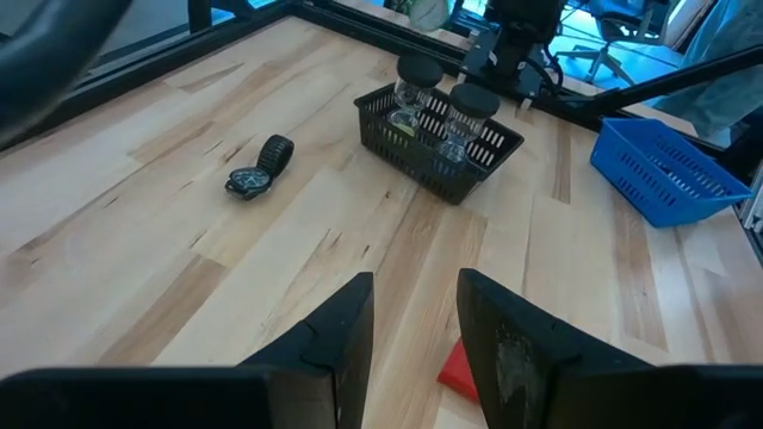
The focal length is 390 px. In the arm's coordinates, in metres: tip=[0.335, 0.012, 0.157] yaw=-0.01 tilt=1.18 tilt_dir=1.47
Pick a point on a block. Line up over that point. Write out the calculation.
Block: pixel (457, 367)
Spot straight below the gripper: below the image
Gap right in the image ≈ 0.072 m
Gap up in the image ≈ 0.055 m
Image right, in the arm's axes = (cos(yaw), sin(yaw)) = (cos(-0.01), sin(-0.01)) = (1.000, -0.010)
Image up, in the arm's axes = (-sin(yaw), cos(yaw)) = (0.010, 1.000)
Move = gap right × image right + gap up × image up = 0.072 × (1.000, -0.010) + 0.055 × (0.010, 1.000) = (0.073, 0.054) m
New position = tip + move = (0.335, 0.012) + (0.073, 0.054) = (0.408, 0.066) m
Distance to move = √(0.073² + 0.054²) = 0.091 m
Already lined up (within 0.02 m)? 0.091 ≥ 0.02, so no
